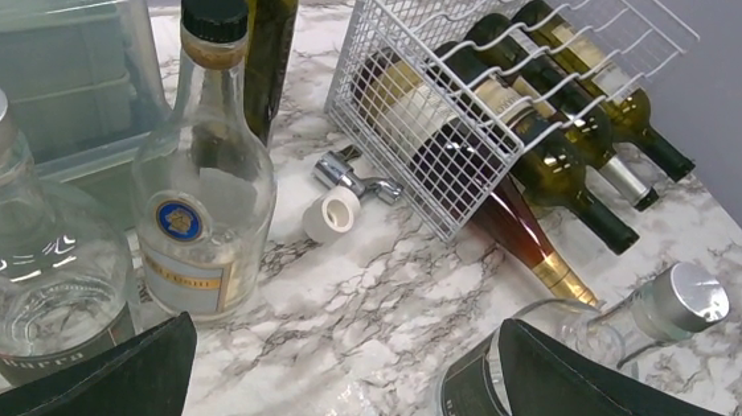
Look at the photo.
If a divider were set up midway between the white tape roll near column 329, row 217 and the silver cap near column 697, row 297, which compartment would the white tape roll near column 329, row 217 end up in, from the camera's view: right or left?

left

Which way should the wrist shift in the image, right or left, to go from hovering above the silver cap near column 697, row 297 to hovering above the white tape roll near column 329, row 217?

left

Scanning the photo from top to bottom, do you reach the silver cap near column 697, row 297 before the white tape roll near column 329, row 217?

no

